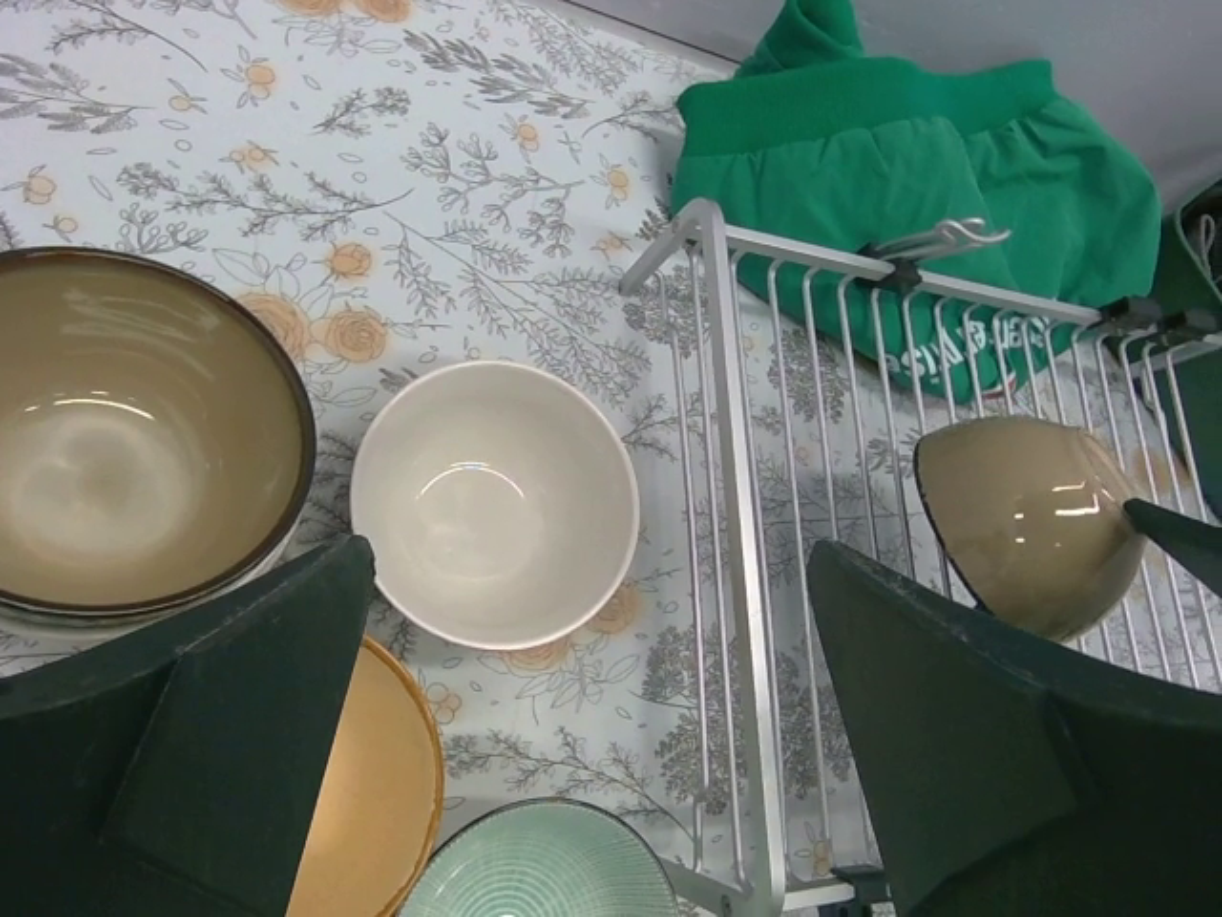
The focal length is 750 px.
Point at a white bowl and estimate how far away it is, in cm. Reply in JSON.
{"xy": [493, 482], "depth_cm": 34.6}
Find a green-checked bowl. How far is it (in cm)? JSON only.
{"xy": [541, 858], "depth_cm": 29.3}
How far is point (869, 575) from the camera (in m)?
0.120
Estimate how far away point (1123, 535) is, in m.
0.299
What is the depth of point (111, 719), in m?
0.071
